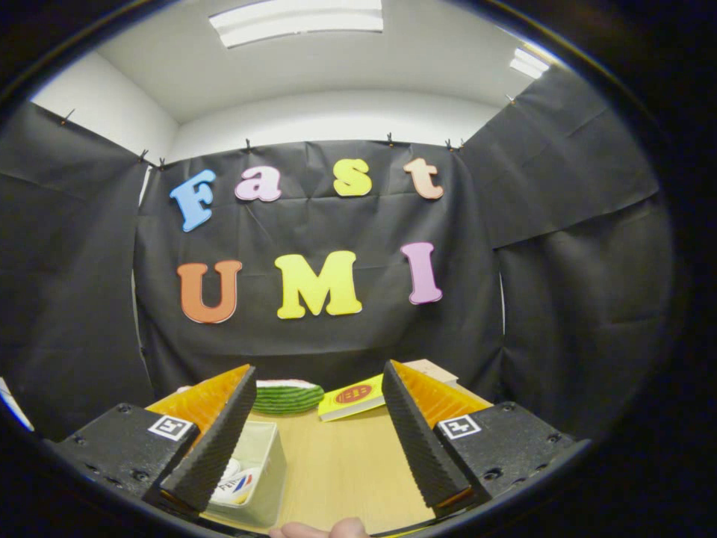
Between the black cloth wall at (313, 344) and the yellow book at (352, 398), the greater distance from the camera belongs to the black cloth wall.
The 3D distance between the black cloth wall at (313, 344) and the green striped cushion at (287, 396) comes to 314 mm.
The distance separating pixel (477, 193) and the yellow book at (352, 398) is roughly 1261 mm.
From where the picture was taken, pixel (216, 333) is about 832 mm away.
